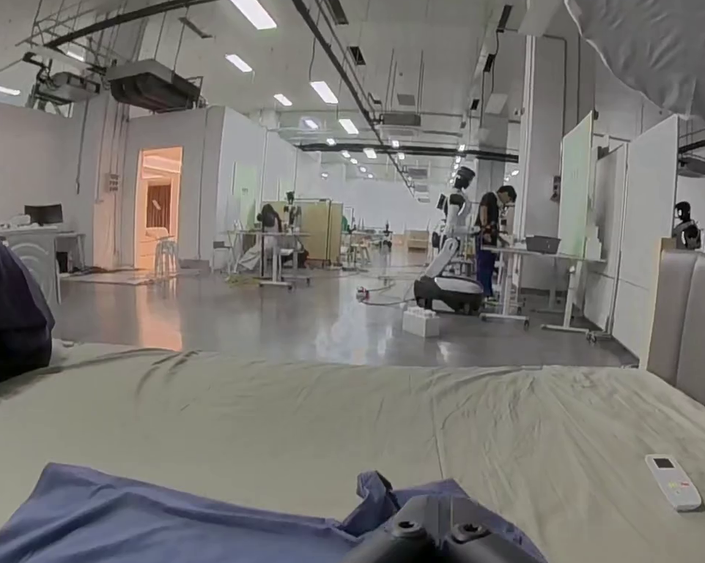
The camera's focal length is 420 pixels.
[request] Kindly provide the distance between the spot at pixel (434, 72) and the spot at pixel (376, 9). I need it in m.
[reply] 1.74 meters
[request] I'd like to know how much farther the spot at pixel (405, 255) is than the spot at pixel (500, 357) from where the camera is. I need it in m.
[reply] 4.21 meters
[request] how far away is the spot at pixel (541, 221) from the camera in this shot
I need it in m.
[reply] 5.30 meters
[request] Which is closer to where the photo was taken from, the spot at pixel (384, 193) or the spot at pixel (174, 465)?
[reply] the spot at pixel (174, 465)
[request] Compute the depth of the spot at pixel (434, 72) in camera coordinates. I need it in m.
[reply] 7.32 meters
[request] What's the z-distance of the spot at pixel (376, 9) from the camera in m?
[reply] 6.27 meters
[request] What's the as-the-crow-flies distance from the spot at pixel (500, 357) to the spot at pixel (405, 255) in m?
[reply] 4.33 meters
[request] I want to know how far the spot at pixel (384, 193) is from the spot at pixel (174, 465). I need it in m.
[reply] 6.96 meters
